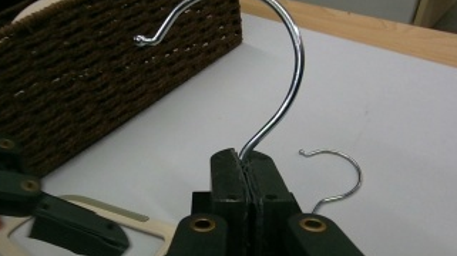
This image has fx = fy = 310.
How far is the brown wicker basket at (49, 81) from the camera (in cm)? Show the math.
Physical span ≈ 11.6 cm
Edge pixels: (49, 7), (124, 122)
Span in pixels = sqrt((124 - 49)^2 + (122 - 7)^2) = 137 px
Distance from the camera = focal length * physical span / span in pixels = 310 * 11.6 / 137 = 26.2 cm
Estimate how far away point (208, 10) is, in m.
0.321
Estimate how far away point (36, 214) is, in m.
0.120
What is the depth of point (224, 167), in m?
0.097
